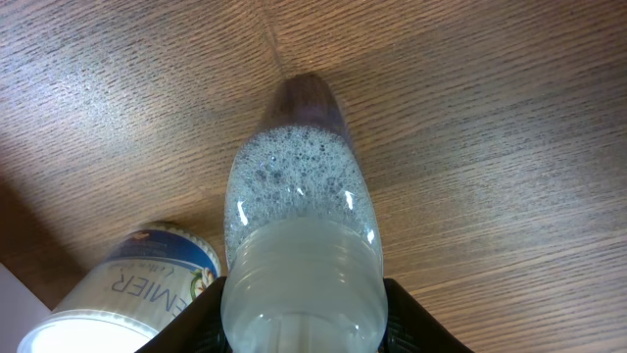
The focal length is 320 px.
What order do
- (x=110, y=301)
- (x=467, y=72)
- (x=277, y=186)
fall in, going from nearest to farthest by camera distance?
(x=277, y=186)
(x=110, y=301)
(x=467, y=72)

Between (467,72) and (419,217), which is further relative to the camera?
(419,217)

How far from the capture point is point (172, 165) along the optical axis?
196 mm

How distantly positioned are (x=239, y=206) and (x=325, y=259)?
32 mm

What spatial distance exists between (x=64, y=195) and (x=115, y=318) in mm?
108

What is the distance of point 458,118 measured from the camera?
18.2 cm

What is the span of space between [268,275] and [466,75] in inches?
6.13

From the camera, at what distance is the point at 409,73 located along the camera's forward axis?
0.564 ft

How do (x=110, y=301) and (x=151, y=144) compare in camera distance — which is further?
(x=151, y=144)

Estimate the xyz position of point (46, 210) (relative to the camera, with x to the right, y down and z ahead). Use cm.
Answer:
(-17.7, 2.3, 21.1)

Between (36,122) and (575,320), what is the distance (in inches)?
15.89

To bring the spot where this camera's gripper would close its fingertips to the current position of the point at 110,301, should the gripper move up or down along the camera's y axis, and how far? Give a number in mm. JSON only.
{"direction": "down", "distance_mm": 25}

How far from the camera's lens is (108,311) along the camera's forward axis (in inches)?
5.72

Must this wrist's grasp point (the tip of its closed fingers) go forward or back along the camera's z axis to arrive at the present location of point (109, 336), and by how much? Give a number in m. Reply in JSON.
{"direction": "forward", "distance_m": 0.051}

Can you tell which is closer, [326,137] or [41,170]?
[326,137]

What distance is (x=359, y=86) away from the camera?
175 mm

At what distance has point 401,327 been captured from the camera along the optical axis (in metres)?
0.070

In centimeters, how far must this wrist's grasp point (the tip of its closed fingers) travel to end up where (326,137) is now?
4.7

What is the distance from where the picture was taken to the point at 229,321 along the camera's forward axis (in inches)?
2.95

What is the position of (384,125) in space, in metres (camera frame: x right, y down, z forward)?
(0.043, -0.029, 0.184)

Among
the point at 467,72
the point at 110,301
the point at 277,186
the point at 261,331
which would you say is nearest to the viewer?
the point at 261,331

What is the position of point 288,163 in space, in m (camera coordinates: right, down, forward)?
(-0.006, -0.004, 0.093)

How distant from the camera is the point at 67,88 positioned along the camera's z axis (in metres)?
0.177

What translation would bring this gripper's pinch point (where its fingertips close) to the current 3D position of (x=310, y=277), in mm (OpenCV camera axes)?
(0, -11, -19)

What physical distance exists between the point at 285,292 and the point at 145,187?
165 mm

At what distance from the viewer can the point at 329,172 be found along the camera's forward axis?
0.094 meters

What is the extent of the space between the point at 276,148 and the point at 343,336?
53mm
